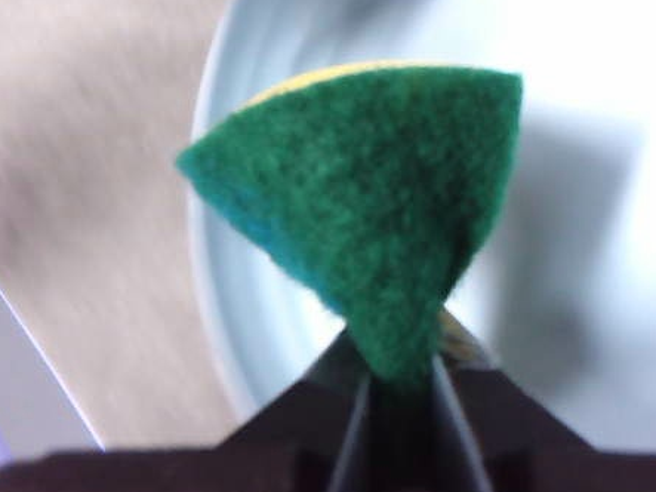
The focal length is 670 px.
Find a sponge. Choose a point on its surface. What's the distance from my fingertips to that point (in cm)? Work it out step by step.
Where the fingertips would meet: pixel (400, 321), depth ≈ 13.4 cm
Sponge: pixel (362, 172), depth ≈ 9.9 cm
Ahead = object depth − fingertip depth = 9.9 − 13.4 = -3.5 cm
Right of the fingertips ≈ -0.6 cm
Down from the fingertips ≈ -2.9 cm
Distance = √(ahead² + right² + down²) = √((-3.5)² + (-0.6)² + (-2.9)²) = 4.6 cm
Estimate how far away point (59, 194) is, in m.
0.371
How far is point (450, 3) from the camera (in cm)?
23.7
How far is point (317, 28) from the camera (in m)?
0.242
